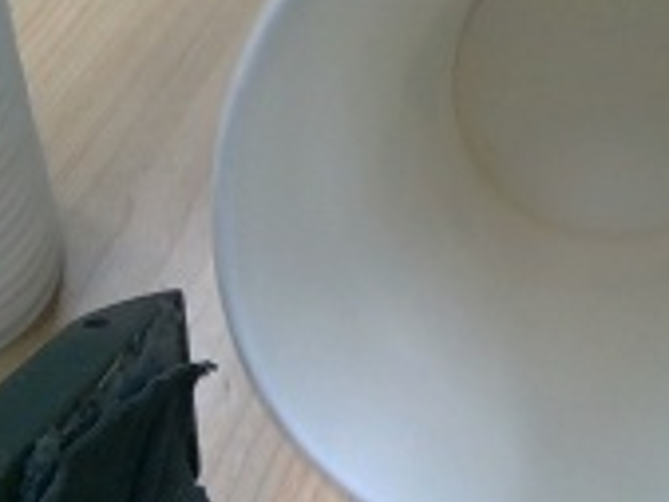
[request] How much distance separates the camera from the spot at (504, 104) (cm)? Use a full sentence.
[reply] In this image, the depth of the spot at (504, 104) is roughly 10.4 cm.
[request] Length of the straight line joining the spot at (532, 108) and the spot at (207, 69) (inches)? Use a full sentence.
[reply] The segment joining the spot at (532, 108) and the spot at (207, 69) has a length of 7.9 in.
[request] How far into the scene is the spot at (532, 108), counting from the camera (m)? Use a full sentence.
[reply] Along the camera's viewing axis, the spot at (532, 108) is 0.104 m out.
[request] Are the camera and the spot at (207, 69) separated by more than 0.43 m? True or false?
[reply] False
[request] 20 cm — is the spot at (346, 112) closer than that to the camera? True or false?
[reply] True
